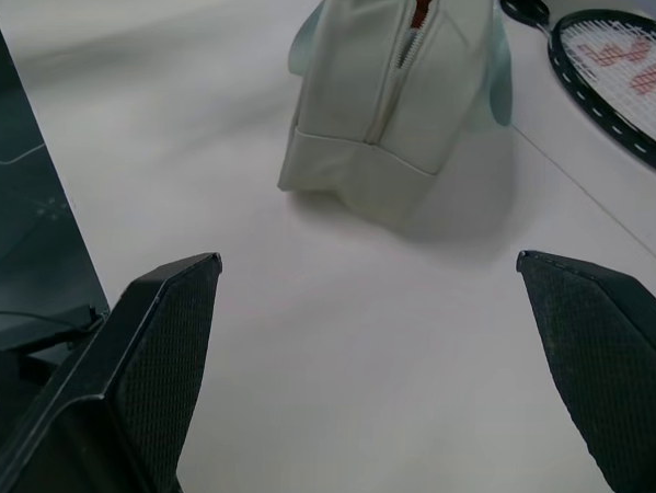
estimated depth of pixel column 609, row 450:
7.0 centimetres
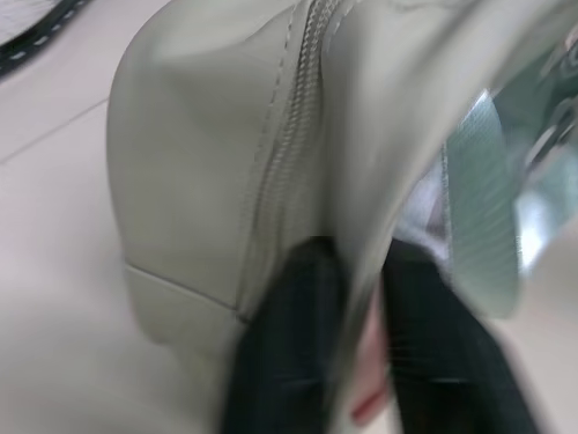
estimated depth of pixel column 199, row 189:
10.8 centimetres
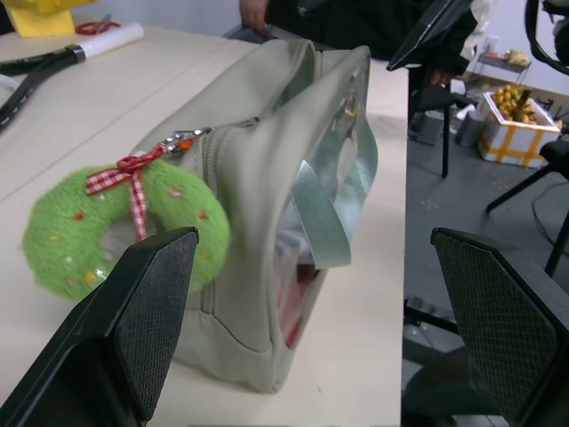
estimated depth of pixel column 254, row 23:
84.1 centimetres
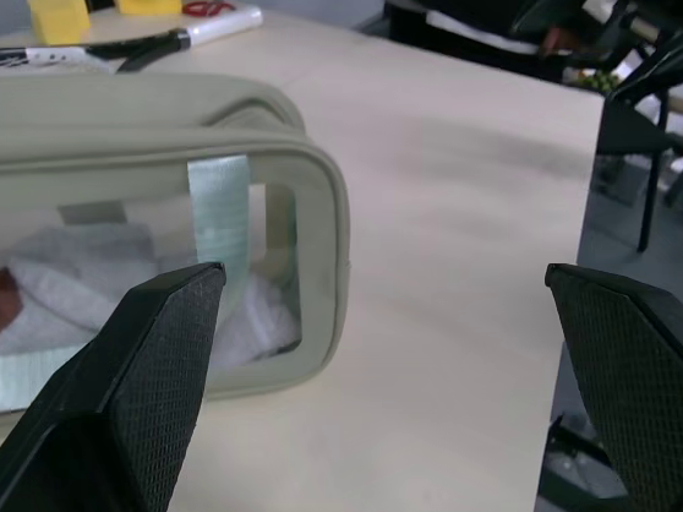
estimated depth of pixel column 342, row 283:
25.5 centimetres
